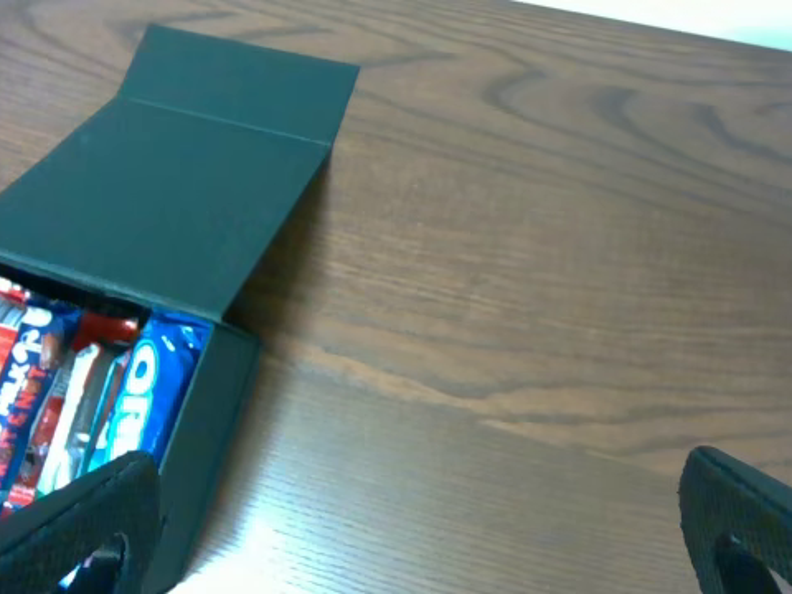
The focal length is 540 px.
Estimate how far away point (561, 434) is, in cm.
37.4
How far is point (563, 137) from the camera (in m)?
0.427
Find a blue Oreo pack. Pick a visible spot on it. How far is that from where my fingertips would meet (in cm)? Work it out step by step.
Where the fingertips would meet: at (411, 490), depth ≈ 9.5 cm
Blue Oreo pack: at (174, 337), depth ≈ 33.1 cm
Ahead = object depth - fingertip depth = 33.1 - 9.5 = 23.6 cm
Right of the fingertips ≈ -14.8 cm
Down from the fingertips ≈ -0.8 cm
Straight-line distance = √(ahead² + right² + down²) = √(23.6² + (-14.8)² + (-0.8)²) = 27.9 cm
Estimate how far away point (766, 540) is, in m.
0.071
